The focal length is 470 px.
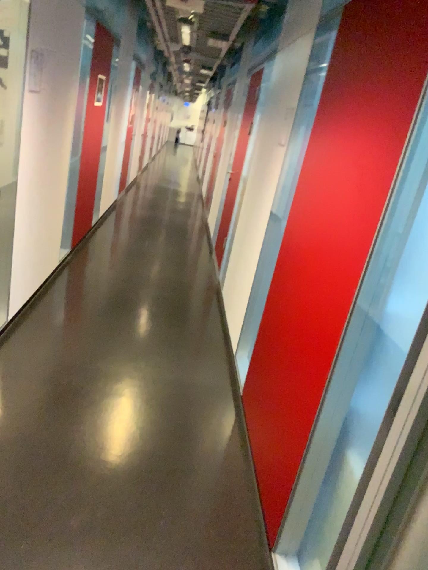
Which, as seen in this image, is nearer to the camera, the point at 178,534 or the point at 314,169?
the point at 178,534

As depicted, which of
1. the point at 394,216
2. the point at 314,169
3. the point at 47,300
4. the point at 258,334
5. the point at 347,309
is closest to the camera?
the point at 394,216

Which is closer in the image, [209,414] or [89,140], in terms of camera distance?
[209,414]

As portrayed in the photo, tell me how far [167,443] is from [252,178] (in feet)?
6.56

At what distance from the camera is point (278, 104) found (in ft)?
9.76

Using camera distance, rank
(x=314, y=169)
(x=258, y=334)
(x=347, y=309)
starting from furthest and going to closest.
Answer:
(x=258, y=334) → (x=314, y=169) → (x=347, y=309)

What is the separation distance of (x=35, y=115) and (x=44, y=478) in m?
2.13

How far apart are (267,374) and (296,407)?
44 cm

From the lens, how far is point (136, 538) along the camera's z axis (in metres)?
1.80

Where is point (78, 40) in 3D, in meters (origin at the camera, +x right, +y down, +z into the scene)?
(-1.07, -1.89, 3.73)

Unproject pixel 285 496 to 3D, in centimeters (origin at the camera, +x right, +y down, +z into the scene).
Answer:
(27, 80, 173)

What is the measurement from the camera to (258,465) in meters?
2.09

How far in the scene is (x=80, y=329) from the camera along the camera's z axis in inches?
131

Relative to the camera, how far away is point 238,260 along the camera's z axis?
3.37 metres

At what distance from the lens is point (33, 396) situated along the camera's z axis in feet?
8.18

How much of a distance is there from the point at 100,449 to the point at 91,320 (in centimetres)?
142

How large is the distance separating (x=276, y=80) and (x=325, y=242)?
6.10 ft

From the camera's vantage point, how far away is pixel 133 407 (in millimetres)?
2594

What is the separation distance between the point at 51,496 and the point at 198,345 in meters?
1.73

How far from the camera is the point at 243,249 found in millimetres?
3387

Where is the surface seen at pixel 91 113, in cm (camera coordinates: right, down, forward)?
(-120, -163, 463)

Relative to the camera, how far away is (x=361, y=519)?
91 centimetres
